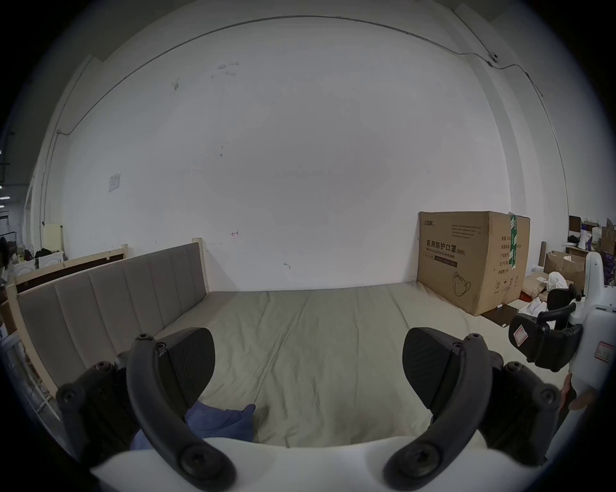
depth at pixel 435,151 (centimetres): 103
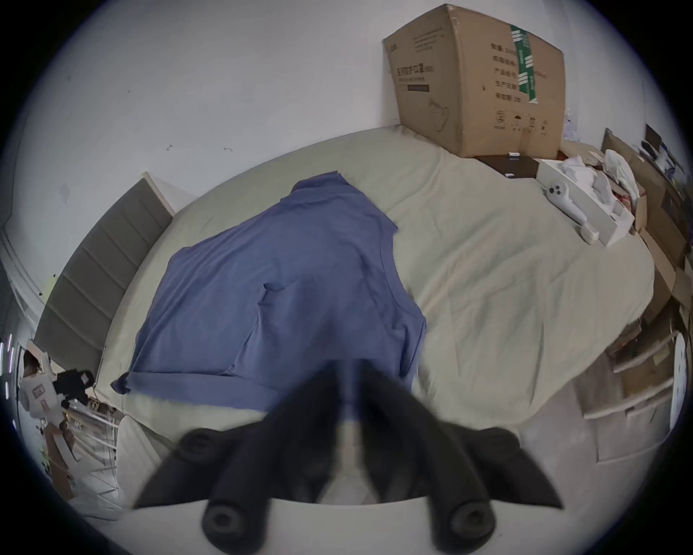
depth at pixel 293,239 (centimetres): 40
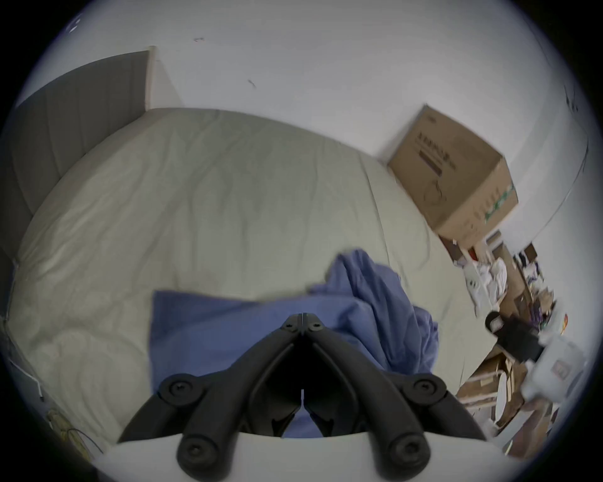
depth at pixel 394,234 (centimetres): 50
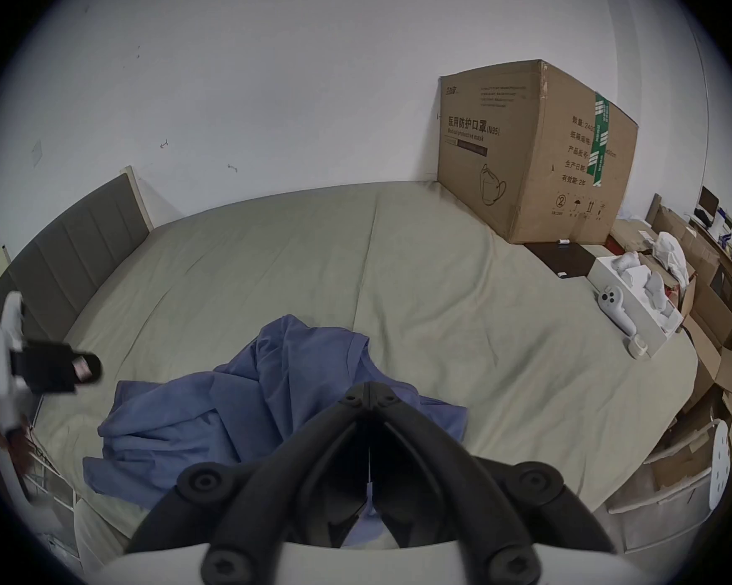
depth at pixel 293,442 (centimetres): 6
